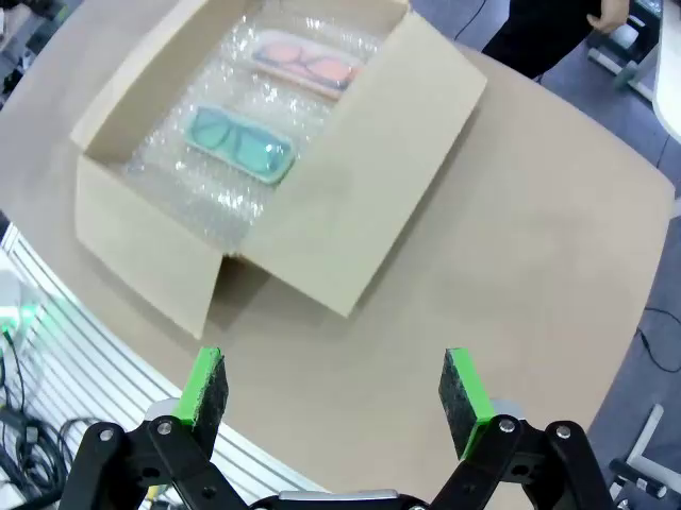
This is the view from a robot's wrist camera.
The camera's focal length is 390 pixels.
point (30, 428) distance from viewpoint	563 mm
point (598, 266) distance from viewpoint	412 mm
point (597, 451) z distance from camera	1109 mm
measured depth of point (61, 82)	546 mm
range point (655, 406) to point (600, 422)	292 mm
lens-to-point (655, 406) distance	1091 mm
